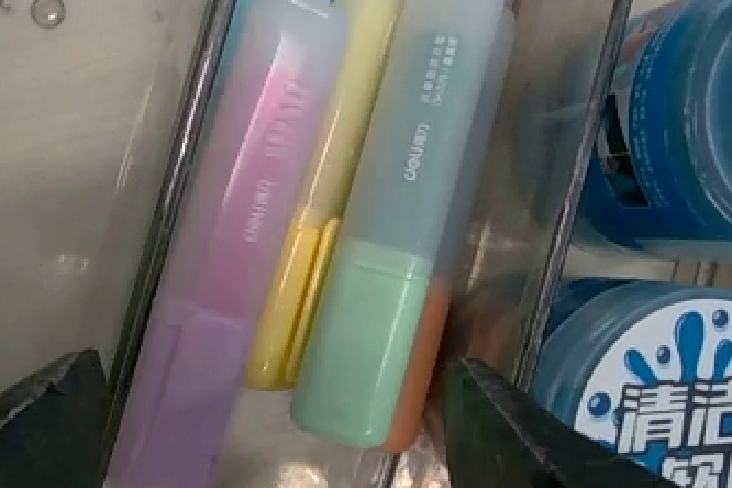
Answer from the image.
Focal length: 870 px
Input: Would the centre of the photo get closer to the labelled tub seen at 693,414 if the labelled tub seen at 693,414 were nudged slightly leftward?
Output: yes
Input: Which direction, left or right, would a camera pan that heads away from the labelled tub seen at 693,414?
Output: left
